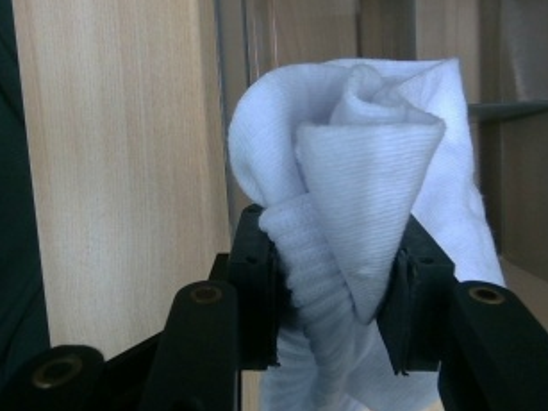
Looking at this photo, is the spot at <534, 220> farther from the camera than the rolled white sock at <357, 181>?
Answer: yes
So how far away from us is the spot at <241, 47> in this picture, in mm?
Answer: 192
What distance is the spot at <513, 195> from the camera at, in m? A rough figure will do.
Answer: 0.18
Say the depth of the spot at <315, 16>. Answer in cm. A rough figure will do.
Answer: 19
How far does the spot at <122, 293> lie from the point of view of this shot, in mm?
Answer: 207
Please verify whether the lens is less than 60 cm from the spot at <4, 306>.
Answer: yes
